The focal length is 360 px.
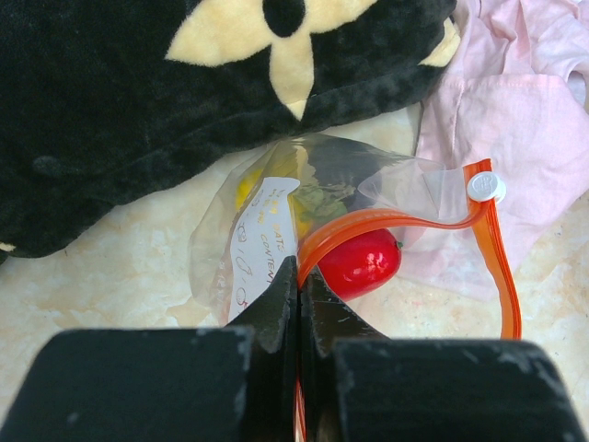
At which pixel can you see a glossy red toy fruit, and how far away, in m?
(361,261), 0.274 m

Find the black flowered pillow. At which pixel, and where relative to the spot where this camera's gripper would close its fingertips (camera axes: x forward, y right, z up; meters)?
[137,92], offset (0.088, -0.108, 0.105)

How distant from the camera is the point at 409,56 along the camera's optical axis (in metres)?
0.31

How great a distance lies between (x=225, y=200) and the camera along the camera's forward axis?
350 millimetres

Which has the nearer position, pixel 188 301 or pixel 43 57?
pixel 43 57

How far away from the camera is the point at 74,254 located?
346 mm

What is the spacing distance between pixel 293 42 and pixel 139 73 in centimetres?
10.8

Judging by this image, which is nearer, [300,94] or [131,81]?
[131,81]

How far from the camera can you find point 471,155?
0.33 m

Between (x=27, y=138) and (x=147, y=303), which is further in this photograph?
(x=147, y=303)

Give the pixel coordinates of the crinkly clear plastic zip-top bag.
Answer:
(276,212)

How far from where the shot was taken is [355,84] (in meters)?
0.32

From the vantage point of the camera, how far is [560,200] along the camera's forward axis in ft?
1.09

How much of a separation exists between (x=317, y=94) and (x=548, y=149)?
8.27 inches

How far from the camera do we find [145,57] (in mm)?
224

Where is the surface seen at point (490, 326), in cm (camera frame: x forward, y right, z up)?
(35.0, 18.7, -10.3)

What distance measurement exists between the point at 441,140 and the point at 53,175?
33.4 cm

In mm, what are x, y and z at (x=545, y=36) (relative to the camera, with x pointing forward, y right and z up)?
(347, 240, 181)

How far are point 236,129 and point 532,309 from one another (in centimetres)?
33.4

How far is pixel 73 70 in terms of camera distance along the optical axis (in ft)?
0.69
